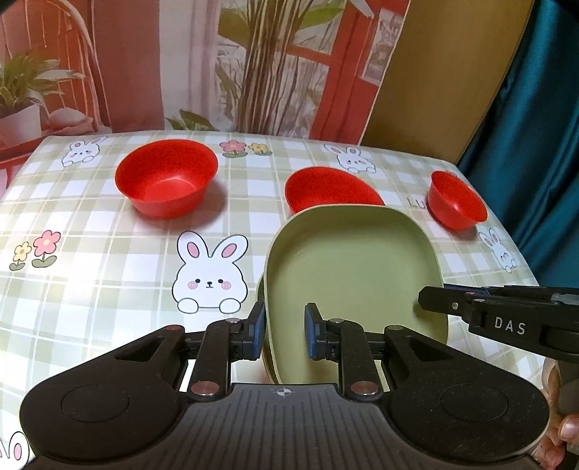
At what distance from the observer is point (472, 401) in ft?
0.148

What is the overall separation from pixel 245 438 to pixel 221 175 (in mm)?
324

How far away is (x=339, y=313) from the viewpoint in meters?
0.179

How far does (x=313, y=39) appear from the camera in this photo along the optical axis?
12.90 inches

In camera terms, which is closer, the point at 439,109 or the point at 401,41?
the point at 401,41

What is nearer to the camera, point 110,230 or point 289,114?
point 110,230

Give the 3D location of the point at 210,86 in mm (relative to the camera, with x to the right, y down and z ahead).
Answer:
(-123, -255, 378)

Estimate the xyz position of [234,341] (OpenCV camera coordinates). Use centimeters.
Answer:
(-1.9, 3.6, 9.4)

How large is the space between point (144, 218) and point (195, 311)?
4.86 inches

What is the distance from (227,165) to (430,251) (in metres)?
0.270

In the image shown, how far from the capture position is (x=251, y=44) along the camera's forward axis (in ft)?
1.068

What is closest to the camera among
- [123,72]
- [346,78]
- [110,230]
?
[110,230]

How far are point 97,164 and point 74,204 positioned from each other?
0.082 metres

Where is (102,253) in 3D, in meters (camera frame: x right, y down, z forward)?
(-0.183, 0.010, 0.226)

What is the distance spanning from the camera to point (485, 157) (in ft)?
1.620

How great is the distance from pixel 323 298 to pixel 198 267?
0.122 meters

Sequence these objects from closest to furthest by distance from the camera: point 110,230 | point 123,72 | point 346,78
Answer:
point 110,230, point 123,72, point 346,78

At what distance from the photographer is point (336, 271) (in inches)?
7.70

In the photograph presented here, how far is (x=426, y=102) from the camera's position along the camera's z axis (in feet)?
1.432

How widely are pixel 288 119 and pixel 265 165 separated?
149mm

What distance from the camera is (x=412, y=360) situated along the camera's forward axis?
6.8 cm

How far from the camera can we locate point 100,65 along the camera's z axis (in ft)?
0.918
